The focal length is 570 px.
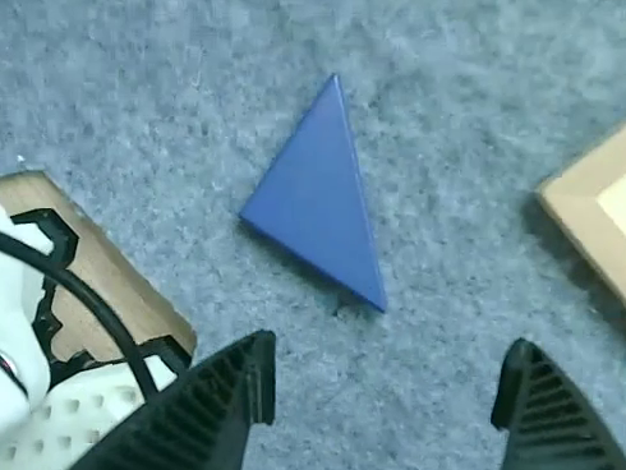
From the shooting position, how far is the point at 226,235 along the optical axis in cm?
16.7

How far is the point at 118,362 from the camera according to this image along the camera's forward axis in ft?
0.582

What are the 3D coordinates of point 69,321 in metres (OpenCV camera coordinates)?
(-0.077, 0.027, 0.181)

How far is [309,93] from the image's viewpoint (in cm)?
16.1

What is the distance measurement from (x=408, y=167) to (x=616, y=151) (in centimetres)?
5.2

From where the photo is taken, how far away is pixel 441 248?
159 mm

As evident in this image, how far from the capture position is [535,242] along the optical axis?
156 millimetres

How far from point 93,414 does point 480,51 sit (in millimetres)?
144

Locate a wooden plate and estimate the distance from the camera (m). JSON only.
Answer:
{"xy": [106, 265], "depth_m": 0.177}

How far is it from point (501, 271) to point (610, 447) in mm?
74

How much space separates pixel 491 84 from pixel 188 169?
8.7cm

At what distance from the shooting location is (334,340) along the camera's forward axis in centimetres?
16.6

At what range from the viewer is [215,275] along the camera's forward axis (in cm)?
16.8

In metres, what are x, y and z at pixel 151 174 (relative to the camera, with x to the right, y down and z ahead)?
(-0.047, -0.018, 0.168)

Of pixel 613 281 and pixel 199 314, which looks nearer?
pixel 613 281

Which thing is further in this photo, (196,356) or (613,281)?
(196,356)

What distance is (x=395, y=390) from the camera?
16.5 cm
